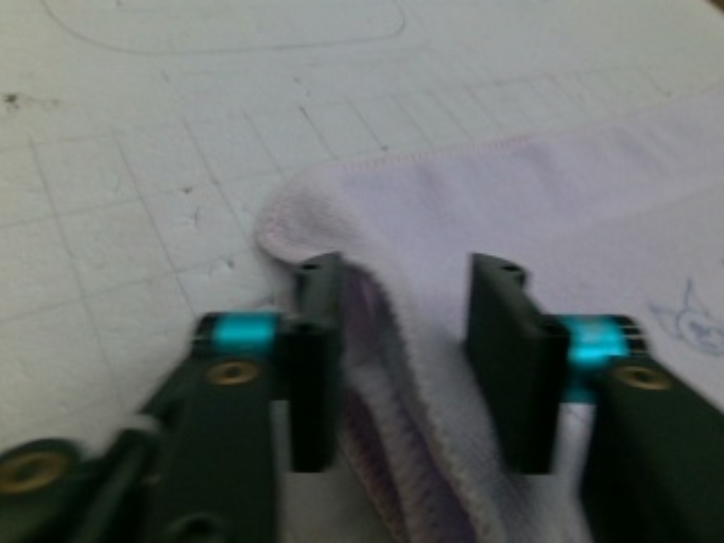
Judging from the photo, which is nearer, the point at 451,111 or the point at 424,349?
the point at 424,349

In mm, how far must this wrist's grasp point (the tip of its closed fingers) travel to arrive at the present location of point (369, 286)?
14

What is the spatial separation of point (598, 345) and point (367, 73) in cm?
14.6

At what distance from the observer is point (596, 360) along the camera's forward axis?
0.076m

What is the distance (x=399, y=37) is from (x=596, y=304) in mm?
139

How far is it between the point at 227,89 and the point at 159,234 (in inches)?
2.47

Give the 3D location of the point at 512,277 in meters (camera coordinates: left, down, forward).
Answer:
(-0.028, 0.001, 0.092)

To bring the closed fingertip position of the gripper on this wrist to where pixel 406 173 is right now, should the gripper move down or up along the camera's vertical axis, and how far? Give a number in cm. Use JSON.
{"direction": "up", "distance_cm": 4.0}

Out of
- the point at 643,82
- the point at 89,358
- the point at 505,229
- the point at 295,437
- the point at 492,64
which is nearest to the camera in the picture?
the point at 295,437

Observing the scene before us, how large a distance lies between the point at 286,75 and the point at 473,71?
89 mm

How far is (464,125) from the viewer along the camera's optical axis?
190 mm

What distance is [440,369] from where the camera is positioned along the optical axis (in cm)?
9.9

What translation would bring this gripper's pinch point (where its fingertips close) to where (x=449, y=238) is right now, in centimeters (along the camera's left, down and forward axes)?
(-1.7, -1.7, 3.0)

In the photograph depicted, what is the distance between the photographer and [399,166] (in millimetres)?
163

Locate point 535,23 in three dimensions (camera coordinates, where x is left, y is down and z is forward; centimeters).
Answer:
(-9.4, -13.5, 26.6)

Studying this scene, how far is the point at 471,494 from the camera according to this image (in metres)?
0.083

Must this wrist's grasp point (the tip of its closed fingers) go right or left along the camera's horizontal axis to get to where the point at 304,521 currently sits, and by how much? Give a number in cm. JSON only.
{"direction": "left", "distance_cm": 2.0}

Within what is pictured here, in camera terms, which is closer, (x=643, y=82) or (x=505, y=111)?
(x=505, y=111)

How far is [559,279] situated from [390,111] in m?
0.084

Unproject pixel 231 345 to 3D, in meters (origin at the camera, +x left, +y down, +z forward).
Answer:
(0.020, 0.011, 0.075)

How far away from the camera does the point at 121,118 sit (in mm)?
137

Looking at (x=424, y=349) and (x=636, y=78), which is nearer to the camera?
(x=424, y=349)

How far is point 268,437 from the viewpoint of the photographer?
5.6cm

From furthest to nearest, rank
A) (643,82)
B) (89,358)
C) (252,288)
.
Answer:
(643,82), (252,288), (89,358)

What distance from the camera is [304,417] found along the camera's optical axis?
74 mm

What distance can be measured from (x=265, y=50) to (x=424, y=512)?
15.9 cm

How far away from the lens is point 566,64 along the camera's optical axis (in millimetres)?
250
